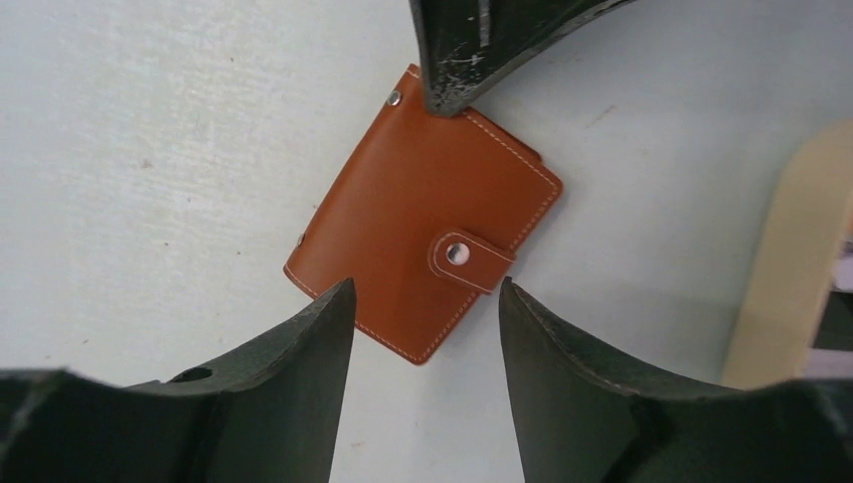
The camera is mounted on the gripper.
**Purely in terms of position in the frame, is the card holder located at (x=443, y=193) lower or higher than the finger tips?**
higher

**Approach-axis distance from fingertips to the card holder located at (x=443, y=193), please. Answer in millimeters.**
49mm

